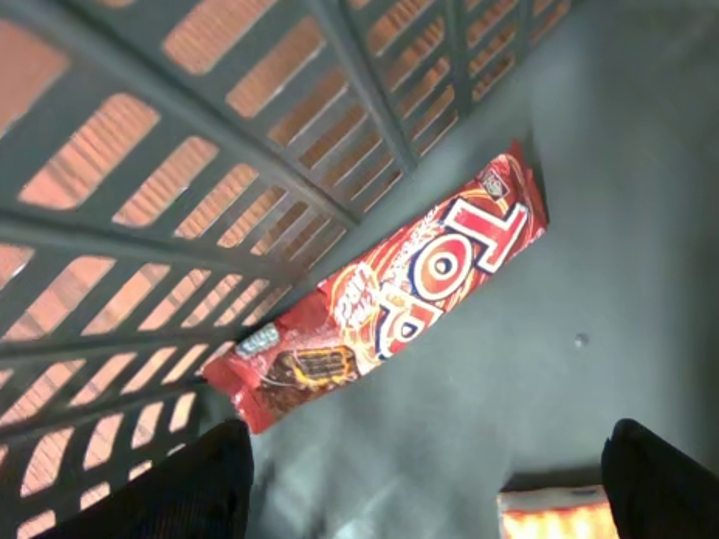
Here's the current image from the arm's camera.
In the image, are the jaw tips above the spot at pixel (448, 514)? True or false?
True.
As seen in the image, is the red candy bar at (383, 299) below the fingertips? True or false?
False.
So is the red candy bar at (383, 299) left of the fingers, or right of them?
Should be left.
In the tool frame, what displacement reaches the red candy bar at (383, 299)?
Move 1.9 centimeters left, 4.2 centimeters down and 13.0 centimeters forward.
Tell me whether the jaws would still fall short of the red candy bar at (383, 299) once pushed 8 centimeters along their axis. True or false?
true
